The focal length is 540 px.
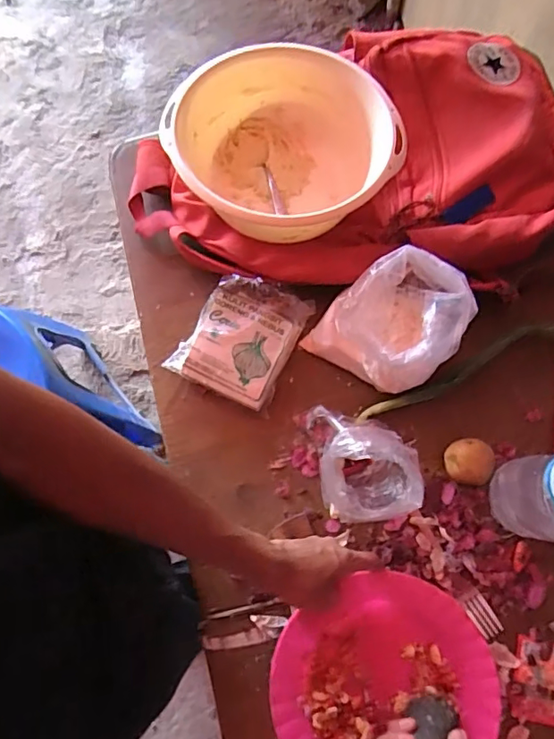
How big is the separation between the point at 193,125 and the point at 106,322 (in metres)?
0.947

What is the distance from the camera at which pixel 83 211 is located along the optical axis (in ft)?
5.076

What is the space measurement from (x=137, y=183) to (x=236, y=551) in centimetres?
47.4

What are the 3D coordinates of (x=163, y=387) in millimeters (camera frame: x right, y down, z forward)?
(-139, 22, 659)

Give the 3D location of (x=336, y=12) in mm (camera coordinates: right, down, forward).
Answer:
(189, -1135, 1713)

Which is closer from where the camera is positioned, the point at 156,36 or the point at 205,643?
the point at 205,643

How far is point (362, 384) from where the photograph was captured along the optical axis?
639 mm

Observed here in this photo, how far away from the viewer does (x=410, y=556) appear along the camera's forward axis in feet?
1.964

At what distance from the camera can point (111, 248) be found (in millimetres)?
1530

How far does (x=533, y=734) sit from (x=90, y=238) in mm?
1479

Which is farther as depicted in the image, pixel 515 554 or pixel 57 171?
pixel 57 171

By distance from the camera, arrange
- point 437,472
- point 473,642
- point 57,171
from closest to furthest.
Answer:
point 473,642
point 437,472
point 57,171

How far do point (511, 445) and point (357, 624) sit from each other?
0.269 meters

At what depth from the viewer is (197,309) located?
0.671 meters

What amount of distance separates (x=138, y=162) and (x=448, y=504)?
561 mm

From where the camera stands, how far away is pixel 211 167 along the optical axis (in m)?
0.673

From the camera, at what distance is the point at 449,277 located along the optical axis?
1.801ft

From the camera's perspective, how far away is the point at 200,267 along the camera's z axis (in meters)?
0.653

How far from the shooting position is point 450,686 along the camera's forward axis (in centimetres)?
54.4

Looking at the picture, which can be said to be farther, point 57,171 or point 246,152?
point 57,171

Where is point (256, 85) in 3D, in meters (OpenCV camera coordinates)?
(-0.026, -0.347, 0.657)

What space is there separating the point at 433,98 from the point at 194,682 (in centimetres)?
128.2

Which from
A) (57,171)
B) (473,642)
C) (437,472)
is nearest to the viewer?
(473,642)
